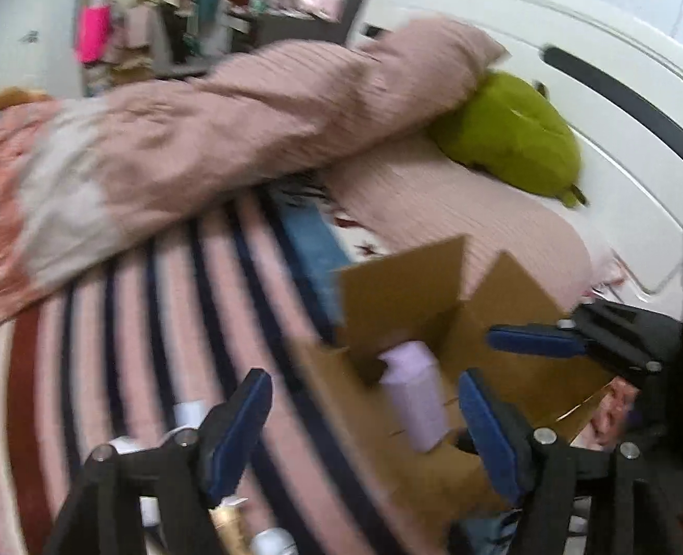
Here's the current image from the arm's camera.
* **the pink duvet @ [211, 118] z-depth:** 38 cm
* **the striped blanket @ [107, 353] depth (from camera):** 29 cm
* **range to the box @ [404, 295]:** 25 cm
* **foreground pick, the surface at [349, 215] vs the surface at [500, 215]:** The surface at [500, 215]
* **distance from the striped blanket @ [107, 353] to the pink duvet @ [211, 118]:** 33 cm
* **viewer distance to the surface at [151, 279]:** 37 cm
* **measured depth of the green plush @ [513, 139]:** 47 cm
